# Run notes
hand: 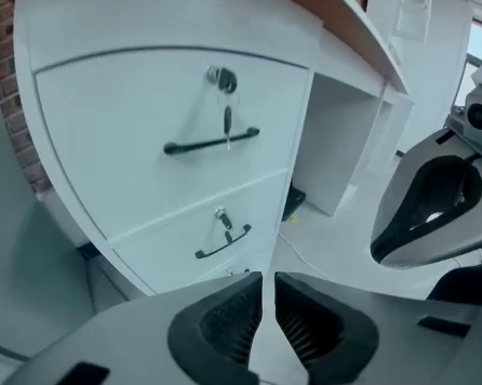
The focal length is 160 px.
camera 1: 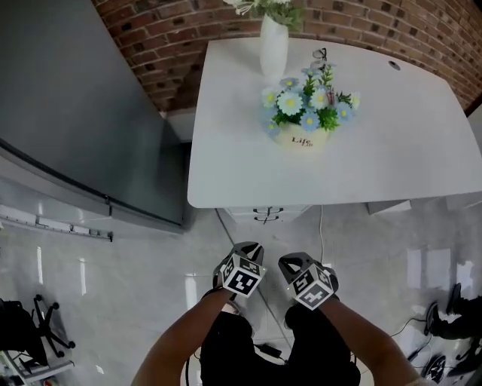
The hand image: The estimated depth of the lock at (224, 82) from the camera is 122 millimeters.
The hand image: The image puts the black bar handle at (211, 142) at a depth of 158 millimeters.
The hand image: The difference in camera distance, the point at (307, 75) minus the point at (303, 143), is -598 millimeters.
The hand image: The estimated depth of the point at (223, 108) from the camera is 160 millimeters.
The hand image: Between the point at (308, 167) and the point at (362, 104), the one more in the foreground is the point at (362, 104).
